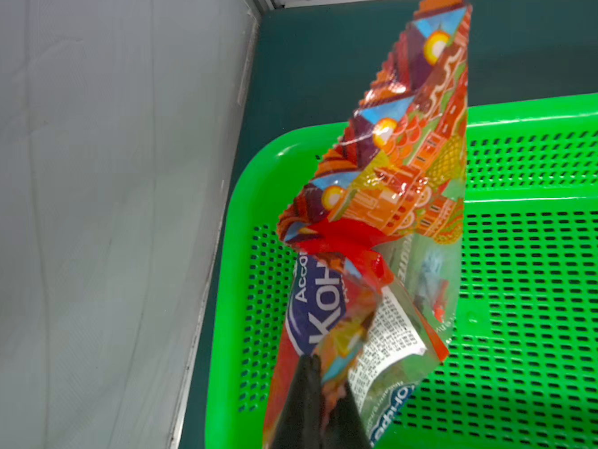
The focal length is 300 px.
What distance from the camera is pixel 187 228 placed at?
350 mm

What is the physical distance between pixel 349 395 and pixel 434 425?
0.764 ft

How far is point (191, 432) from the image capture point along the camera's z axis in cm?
33.6

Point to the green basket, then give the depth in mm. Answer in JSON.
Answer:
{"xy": [593, 106], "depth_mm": 168}

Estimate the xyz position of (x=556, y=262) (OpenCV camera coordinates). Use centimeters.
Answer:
(21.6, 2.9, 23.7)

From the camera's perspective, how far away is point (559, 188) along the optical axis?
0.233 m

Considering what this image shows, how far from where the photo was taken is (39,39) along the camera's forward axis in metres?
0.205

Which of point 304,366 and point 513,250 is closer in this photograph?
point 304,366

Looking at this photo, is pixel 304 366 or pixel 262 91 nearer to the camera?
pixel 304 366

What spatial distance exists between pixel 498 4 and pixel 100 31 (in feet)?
1.238

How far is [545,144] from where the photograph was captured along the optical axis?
195mm

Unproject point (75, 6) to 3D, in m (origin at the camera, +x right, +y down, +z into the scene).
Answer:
(-0.161, -0.148, 0.220)

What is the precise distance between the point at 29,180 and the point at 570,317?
410mm

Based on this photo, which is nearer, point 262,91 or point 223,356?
point 223,356

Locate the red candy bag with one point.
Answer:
(384, 205)

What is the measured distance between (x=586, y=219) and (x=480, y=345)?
0.133 metres

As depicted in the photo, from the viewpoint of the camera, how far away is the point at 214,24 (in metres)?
0.348

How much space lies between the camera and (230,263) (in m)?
0.243

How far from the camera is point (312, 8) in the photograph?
1.193ft
